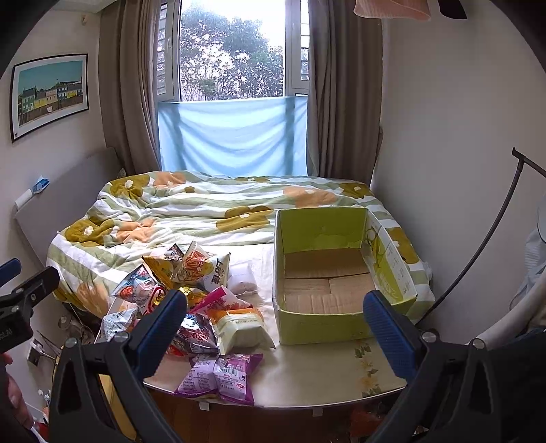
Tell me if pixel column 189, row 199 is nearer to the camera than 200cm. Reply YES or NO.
YES
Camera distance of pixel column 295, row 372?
30.5cm
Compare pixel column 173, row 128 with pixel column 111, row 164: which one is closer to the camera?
pixel column 111, row 164
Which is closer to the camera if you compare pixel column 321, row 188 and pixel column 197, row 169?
pixel column 321, row 188
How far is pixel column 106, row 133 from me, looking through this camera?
110.9cm
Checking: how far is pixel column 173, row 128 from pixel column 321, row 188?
123.8cm
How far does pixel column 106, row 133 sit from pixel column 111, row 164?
27.5cm
